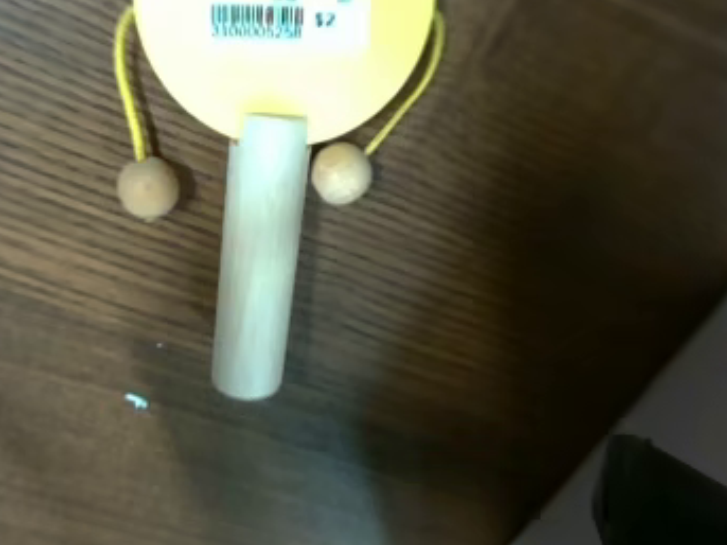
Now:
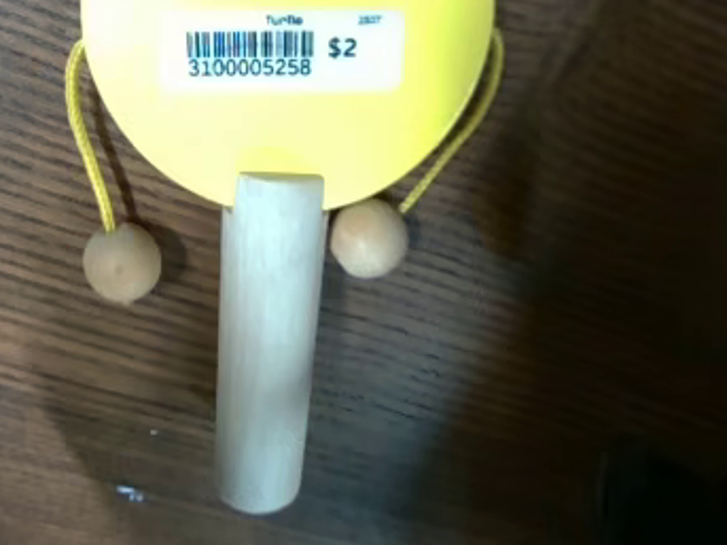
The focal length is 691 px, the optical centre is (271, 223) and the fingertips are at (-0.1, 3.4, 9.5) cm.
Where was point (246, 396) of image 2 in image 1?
[242, 295]
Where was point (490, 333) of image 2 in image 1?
[436, 263]
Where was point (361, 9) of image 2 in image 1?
out of view
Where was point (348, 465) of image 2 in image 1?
[320, 380]
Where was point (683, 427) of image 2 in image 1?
[593, 351]
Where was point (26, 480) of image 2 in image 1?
[49, 388]
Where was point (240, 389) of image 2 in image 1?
[237, 288]
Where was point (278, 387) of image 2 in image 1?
[268, 286]
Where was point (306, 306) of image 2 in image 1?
[292, 220]
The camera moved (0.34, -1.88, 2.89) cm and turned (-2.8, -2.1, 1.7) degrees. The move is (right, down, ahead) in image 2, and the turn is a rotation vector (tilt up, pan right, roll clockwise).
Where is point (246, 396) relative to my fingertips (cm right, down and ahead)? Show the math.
Same point in image 1: (242, 295)
Lens distortion: small
With the camera's turn undone = (242, 295) rotated by (2.8, 2.1, -1.7) degrees = (269, 261)
Parallax in y = 261 - 396 = -135 px
Pixels from centre = 261 - 223 = 38 px
Depth = (focal length * move down - pixels from centre * move ahead) / parallax = (691 * (-1.88) - 38 * 2.89) / (-135) = (-1299.08 - 109.82) / (-135) = -1408.9 / (-135) = 10.4 cm
Right of the camera = (x - centre x) * depth / focal length = (246 - 271) * 10.4 / 691 = -0.4 cm
Down from the camera = (y - centre y) * depth / focal length = (396 - 223) * 10.4 / 691 = 2.6 cm
From the fingertips = (right, down, depth) - fingertips = (-0.4, 2.6, 10.4) - (-0.1, 3.4, 9.5) = (-0.3, -0.8, 0.9) cm
If I closed now, would that point be between the fingertips? maybe
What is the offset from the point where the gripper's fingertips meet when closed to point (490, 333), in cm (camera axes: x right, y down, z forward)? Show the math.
Same point in image 1: (436, 263)
Lens distortion: small
With the camera's turn undone = (436, 263) rotated by (2.8, 2.1, -1.7) degrees = (463, 224)
Parallax in y = 224 - 333 = -109 px
Pixels from centre = 224 - 223 = 1 px
Depth = (focal length * move down - pixels from centre * move ahead) / parallax = (691 * (-1.88) - 1 * 2.89) / (-109) = (-1299.08 - 2.89) / (-109) = -1301.97 / (-109) = 11.9 cm
Right of the camera = (x - centre x) * depth / focal length = (490 - 271) * 11.9 / 691 = 3.8 cm
Down from the camera = (y - centre y) * depth / focal length = (333 - 223) * 11.9 / 691 = 1.9 cm
From the fingertips = (right, down, depth) - fingertips = (3.8, 1.9, 11.9) - (-0.1, 3.4, 9.5) = (3.9, -1.5, 2.4) cm
If I closed now, would that point be between the fingertips? no
